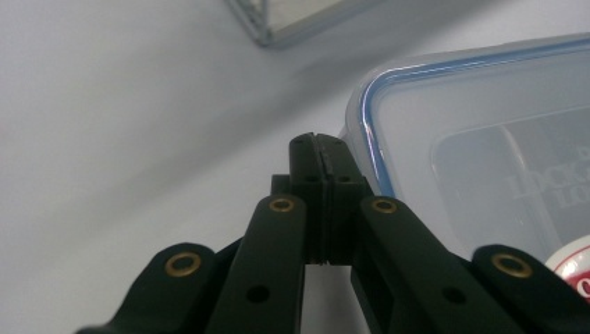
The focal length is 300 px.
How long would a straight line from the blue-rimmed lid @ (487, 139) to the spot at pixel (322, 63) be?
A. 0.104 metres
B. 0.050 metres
A
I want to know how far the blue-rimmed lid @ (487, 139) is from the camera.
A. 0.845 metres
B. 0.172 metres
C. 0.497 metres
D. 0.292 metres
B
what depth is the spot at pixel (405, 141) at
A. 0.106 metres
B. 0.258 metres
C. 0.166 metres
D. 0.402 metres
C
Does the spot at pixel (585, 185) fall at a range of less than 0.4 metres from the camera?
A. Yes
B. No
A
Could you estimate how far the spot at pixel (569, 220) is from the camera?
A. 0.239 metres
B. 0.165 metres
B
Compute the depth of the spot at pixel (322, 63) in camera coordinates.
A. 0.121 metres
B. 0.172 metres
B
